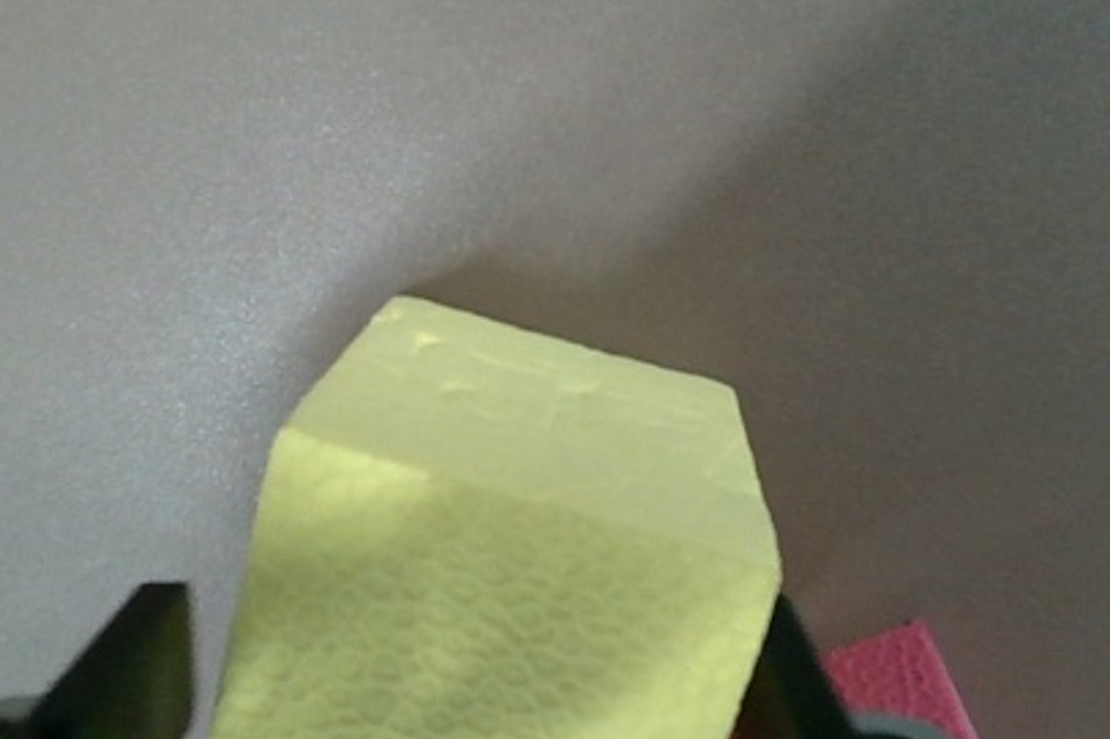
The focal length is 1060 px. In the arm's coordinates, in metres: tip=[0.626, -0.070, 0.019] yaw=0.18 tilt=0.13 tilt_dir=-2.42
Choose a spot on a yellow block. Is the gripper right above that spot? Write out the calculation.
Yellow block: at (492, 642)
Where the gripper would land: (463, 656)
Error right in the picture ≈ 0.012 m
Error up in the picture ≈ 0.024 m
Picture right, in the arm's axes = (cos(yaw), sin(yaw)) = (cos(0.18), sin(0.18)) = (0.984, 0.179)
Picture up, in the arm's axes = (-sin(yaw), cos(yaw)) = (-0.179, 0.984)
Move = error right × picture right + error up × picture up = 0.012 × (0.984, 0.179) + 0.024 × (-0.179, 0.984) = (0.008, 0.026) m
New position = tip + move = (0.626, -0.070) + (0.008, 0.026) = (0.634, -0.044) m
Length of the move = √(0.008² + 0.026²) = 0.027 m
Lined up (within 0.02 m)? 0.027 ≥ 0.02, so no
